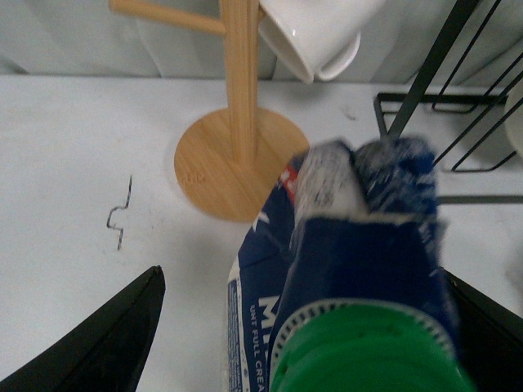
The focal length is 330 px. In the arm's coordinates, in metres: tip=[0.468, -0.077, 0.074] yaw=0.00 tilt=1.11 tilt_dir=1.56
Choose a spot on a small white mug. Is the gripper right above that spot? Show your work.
Small white mug: at (313, 34)
Going straight down, the gripper lands at: (290, 269)
Gap right in the image ≈ 0.019 m
Gap up in the image ≈ 0.141 m
Image right, in the arm's axes = (cos(yaw), sin(yaw)) = (cos(0.00), sin(0.00)) = (1.000, 0.000)
Image up, in the arm's axes = (-sin(yaw), cos(yaw)) = (0.000, 1.000)
Move = gap right × image right + gap up × image up = 0.019 × (1.000, 0.000) + 0.141 × (0.000, 1.000) = (0.019, 0.141) m
New position = tip + move = (0.468, -0.077) + (0.019, 0.141) = (0.487, 0.064) m
Distance to move = √(0.019² + 0.141²) = 0.142 m
Lined up (within 0.02 m)? 0.142 ≥ 0.02, so no
